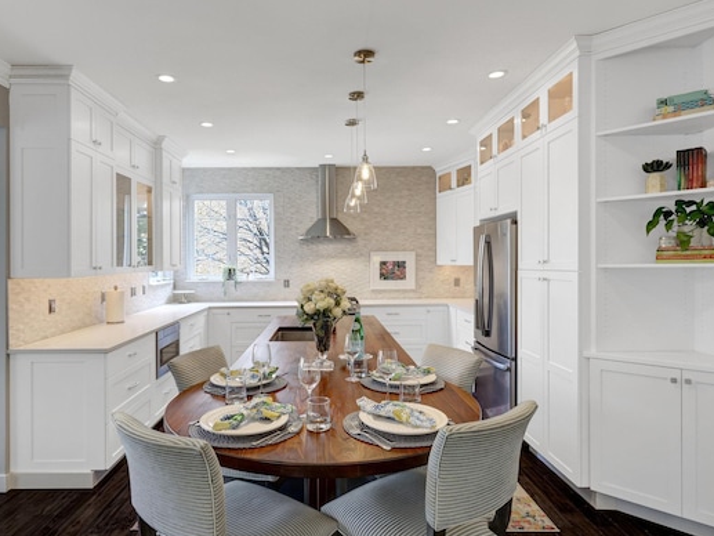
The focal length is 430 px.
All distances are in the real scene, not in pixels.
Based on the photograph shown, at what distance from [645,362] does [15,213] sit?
385 cm

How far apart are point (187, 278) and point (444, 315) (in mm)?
3364

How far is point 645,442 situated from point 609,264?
0.98 m

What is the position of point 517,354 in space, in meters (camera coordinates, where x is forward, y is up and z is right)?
(3.40, -0.66, 1.21)

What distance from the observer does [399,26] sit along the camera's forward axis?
7.63ft

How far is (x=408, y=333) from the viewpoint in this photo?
535 cm

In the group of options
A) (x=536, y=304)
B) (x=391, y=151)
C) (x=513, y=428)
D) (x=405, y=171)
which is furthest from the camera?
(x=405, y=171)

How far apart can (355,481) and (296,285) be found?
354 cm

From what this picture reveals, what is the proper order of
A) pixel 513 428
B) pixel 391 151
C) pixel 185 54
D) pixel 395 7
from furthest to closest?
pixel 391 151 → pixel 185 54 → pixel 395 7 → pixel 513 428

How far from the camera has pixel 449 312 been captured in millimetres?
5352

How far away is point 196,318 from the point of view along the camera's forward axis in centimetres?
471

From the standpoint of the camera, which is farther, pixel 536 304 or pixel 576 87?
pixel 536 304

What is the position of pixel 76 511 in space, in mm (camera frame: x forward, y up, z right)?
(2428, -1428, -1644)

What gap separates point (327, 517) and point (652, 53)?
2928mm

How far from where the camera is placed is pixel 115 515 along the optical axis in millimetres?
2406

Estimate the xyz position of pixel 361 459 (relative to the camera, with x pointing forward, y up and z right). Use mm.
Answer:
(1335, -585, 9)

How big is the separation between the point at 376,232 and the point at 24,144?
157 inches

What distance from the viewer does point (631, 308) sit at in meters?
2.65

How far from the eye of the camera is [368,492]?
5.52ft

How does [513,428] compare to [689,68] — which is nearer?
[513,428]

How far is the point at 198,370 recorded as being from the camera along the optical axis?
7.80 feet

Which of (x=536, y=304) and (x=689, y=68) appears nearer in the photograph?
(x=689, y=68)

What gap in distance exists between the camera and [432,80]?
3.04 metres
